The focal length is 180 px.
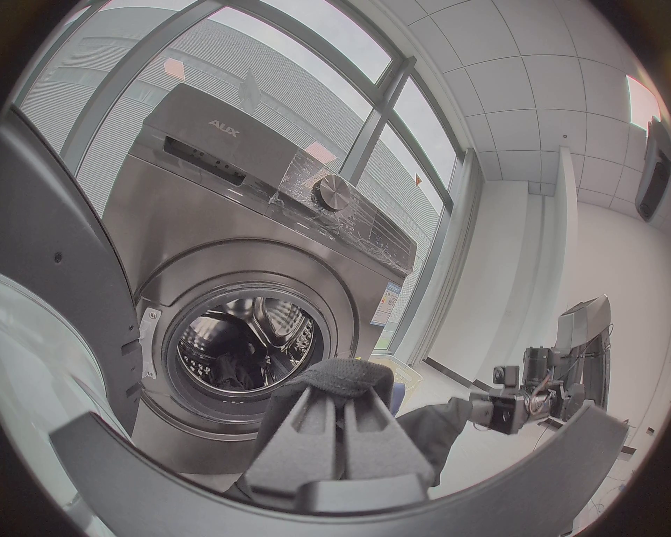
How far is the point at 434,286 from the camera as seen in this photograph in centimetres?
179.3

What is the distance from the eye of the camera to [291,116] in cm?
89.5

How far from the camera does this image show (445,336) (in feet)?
6.76

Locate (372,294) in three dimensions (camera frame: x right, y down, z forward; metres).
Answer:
(0.080, 0.059, 0.392)

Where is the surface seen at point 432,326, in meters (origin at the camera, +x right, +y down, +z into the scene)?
(1.121, 0.678, 1.892)

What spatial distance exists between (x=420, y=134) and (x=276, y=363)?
7.063 feet

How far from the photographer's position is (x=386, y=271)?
1.310 ft

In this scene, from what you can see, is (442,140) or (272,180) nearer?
(272,180)

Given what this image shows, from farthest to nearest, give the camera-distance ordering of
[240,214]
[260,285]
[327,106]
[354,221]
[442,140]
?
[442,140] > [327,106] > [354,221] > [260,285] > [240,214]

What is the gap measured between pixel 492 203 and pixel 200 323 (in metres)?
3.30

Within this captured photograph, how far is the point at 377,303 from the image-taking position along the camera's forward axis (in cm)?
41.0

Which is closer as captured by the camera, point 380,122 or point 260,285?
point 260,285

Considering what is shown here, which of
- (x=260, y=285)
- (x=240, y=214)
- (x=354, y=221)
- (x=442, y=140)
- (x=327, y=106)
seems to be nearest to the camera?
(x=240, y=214)

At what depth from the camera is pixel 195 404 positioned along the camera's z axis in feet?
0.77

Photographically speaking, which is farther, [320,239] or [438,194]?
[438,194]

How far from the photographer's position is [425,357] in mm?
2093

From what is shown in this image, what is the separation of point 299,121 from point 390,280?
3.727 feet

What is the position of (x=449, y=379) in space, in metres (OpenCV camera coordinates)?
(1.390, 1.363, 1.757)

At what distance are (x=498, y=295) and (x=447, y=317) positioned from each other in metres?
0.71

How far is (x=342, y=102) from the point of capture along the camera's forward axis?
1032mm

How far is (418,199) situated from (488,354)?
2.05 m

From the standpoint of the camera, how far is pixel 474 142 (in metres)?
1.68

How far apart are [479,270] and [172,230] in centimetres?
277.2
